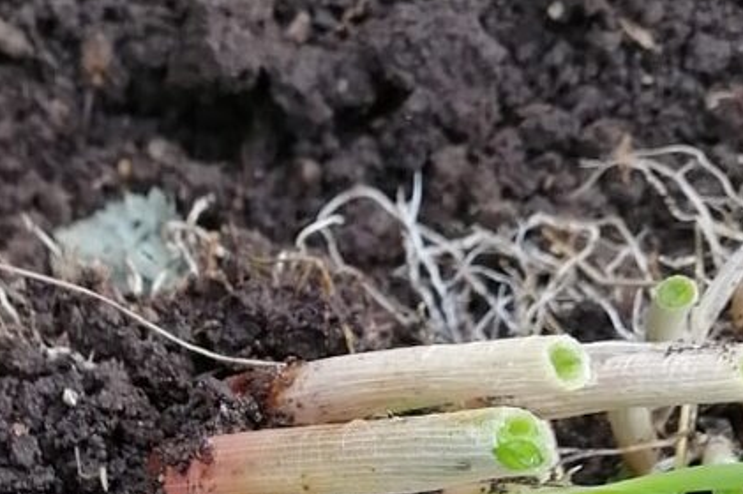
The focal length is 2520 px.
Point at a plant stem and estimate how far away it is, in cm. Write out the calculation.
Location: (359, 459)
Endpoints: (163, 480), (553, 438)
Span in pixels = √((553 − 163)² + (480 − 438)²) = 392 px
Real span ≈ 6.2 cm
Distance = focal length × real span ÷ span in pixels = 2520 × 6.2 ÷ 392 = 39.9 cm
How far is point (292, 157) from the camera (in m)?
0.516
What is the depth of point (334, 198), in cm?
50.7
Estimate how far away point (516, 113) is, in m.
0.512
